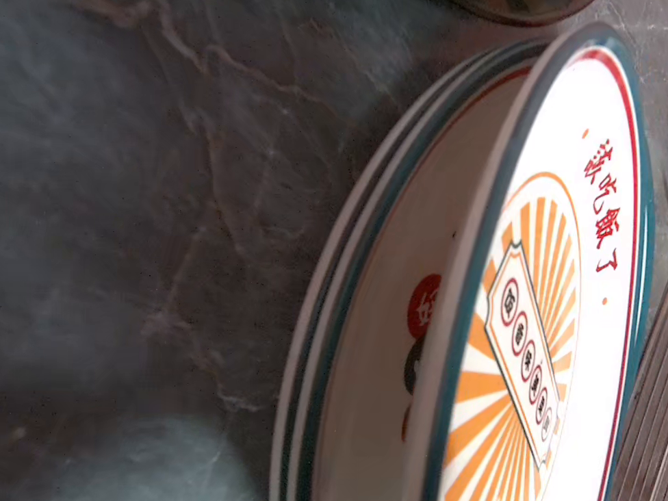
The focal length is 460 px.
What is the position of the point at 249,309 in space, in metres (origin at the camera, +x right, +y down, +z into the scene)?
(-0.018, 0.013, 0.112)

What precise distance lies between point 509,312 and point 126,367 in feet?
0.323

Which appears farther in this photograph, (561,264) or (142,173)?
(561,264)

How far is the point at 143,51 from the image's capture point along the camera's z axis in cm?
9.4

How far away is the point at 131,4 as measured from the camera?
92 millimetres

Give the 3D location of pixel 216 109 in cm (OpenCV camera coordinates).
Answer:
(-2.2, -2.6, 10.2)

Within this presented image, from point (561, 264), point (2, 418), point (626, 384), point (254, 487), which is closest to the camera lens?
point (2, 418)

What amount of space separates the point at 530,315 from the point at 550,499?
0.086 meters

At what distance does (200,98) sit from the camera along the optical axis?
10.0 centimetres

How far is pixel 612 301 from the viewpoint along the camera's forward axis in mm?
190

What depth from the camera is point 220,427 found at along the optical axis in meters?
0.112

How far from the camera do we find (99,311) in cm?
9.6

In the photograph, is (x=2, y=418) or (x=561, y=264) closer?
(x=2, y=418)

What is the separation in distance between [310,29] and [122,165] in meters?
0.049

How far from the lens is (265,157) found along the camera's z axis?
0.360 feet

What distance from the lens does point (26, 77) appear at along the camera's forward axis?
0.281ft

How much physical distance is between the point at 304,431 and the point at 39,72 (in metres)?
0.070
